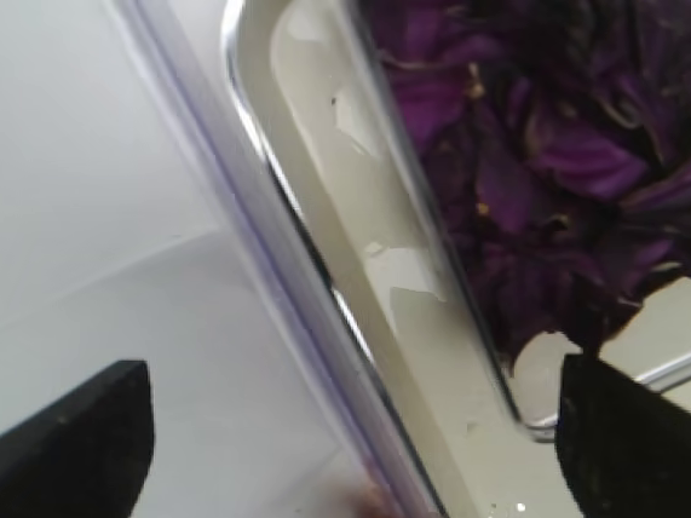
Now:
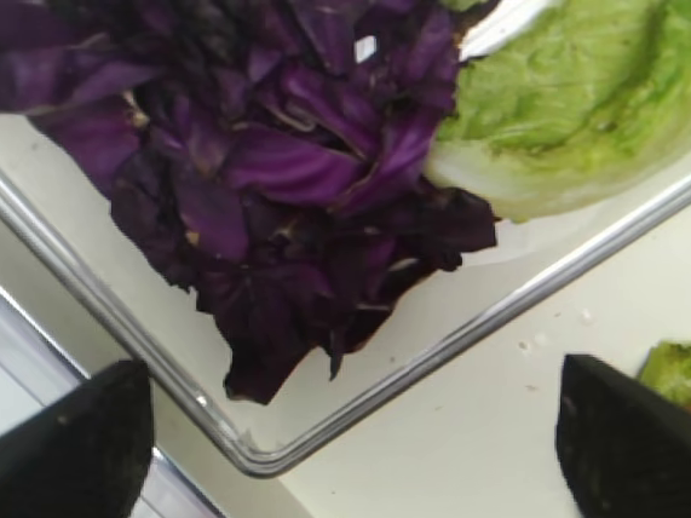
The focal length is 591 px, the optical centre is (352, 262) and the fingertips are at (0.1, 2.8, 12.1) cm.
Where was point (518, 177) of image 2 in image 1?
out of view
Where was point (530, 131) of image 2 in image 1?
out of view
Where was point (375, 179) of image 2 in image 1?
[676, 184]
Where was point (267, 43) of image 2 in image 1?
[609, 43]
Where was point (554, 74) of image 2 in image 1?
out of view
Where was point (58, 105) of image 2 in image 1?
[430, 64]
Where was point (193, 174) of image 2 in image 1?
[499, 151]
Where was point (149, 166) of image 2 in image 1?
[469, 136]
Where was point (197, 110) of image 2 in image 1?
[542, 91]
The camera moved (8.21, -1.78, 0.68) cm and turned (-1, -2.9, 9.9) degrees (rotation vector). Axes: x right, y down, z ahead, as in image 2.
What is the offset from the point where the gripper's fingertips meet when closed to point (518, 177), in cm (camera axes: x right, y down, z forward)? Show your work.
Same point in image 1: out of view, so can't triangulate
Depth by eye: about 14.8 cm
Right of the camera = (x - centre x) * depth / focal length = (518 - 352) * 14.8 / 591 = 4.2 cm
Down from the camera = (y - centre y) * depth / focal length = (177 - 262) * 14.8 / 591 = -2.1 cm
Offset = (right, down, depth) - fingertips = (4.2, -2.1, 14.8) - (0.1, 2.8, 12.1) = (4.1, -4.9, 2.7) cm
Would closing now pinch that exact spot? no
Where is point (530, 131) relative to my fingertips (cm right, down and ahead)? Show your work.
Same point in image 1: out of view, so can't triangulate
Depth by eye: about 15.2 cm
Right of the camera = (x - centre x) * depth / focal length = (530 - 352) * 15.2 / 591 = 4.6 cm
Down from the camera = (y - centre y) * depth / focal length = (131 - 262) * 15.2 / 591 = -3.4 cm
Offset = (right, down, depth) - fingertips = (4.6, -3.4, 15.2) - (0.1, 2.8, 12.1) = (4.5, -6.2, 3.1) cm
Would closing now pinch that exact spot? no
